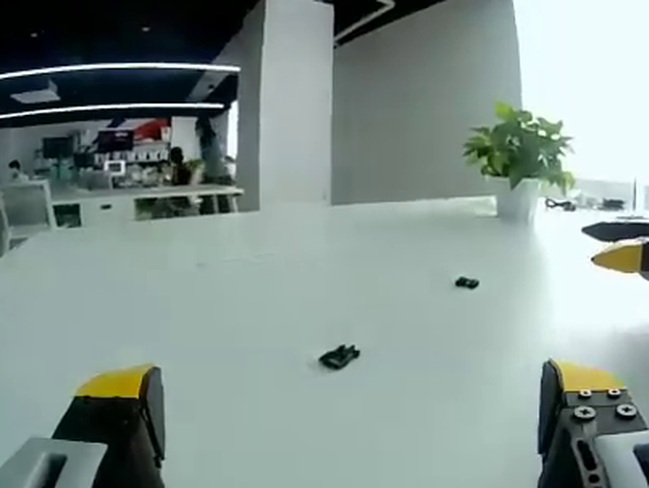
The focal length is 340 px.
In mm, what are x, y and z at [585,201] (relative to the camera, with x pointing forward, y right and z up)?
(1242, 1207, 169)

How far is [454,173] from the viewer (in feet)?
8.904

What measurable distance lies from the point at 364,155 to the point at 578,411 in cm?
375.1

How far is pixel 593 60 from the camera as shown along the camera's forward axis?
5.093 feet

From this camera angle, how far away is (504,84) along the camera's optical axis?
85.75 inches

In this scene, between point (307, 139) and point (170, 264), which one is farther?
point (307, 139)

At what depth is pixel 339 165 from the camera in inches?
158.13

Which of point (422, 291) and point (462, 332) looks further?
point (422, 291)

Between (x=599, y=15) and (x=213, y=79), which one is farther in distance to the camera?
(x=213, y=79)

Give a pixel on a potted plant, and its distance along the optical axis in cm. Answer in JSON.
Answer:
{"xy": [515, 152], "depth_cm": 86.3}

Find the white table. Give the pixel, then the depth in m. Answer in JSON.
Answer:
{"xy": [294, 290], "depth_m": 0.399}

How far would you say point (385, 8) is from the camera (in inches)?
110.86

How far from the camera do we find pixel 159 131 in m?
4.714

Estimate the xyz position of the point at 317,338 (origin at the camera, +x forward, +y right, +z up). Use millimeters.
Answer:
(286, -7, -81)

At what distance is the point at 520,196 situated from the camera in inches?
34.65

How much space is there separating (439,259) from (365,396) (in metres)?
0.356

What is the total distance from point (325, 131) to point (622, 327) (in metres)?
3.216

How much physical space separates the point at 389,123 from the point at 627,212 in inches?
100.55

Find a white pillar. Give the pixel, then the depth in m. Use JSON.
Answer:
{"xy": [278, 96], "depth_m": 2.879}

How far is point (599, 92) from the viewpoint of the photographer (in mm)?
1588
